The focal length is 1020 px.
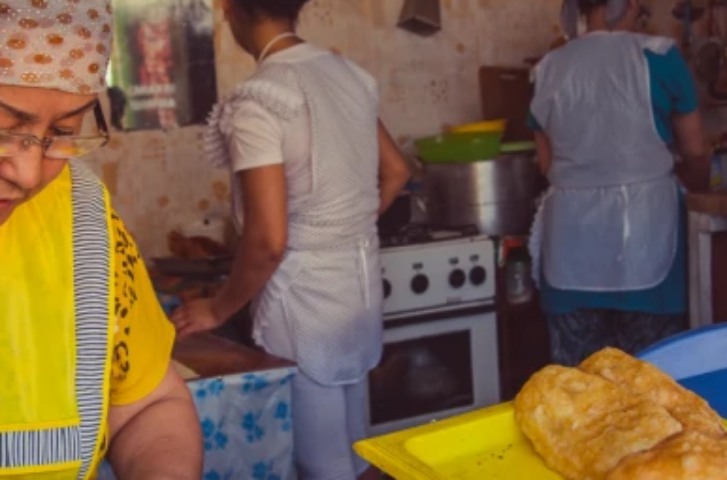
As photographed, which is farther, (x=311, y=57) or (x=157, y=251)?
(x=157, y=251)

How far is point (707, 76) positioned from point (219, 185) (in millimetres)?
2370

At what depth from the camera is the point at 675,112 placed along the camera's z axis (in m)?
3.74

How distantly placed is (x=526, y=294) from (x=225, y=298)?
6.26ft

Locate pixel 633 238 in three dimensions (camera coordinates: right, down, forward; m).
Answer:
(0.98, -0.01, 3.76)

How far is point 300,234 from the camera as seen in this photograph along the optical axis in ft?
9.93

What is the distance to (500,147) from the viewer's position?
4761mm

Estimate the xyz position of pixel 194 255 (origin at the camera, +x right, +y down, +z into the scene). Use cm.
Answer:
(-71, 6, 424)

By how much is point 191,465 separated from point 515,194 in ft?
11.0

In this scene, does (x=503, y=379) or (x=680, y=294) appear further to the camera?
(x=503, y=379)

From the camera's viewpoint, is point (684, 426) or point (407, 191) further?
point (407, 191)

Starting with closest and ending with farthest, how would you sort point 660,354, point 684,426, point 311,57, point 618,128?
point 684,426 < point 660,354 < point 311,57 < point 618,128

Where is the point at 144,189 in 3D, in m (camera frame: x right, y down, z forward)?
(-1.00, -0.23, 4.59)

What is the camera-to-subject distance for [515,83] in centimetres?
519

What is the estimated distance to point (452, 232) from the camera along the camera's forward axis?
14.4ft

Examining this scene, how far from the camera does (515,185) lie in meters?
4.71

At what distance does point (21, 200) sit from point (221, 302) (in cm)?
170

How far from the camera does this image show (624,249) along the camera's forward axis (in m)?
3.76

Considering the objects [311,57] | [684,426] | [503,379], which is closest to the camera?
[684,426]

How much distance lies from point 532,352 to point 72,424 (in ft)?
11.6

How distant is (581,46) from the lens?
3.77 m

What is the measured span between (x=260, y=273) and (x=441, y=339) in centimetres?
142

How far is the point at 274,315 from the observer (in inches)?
120
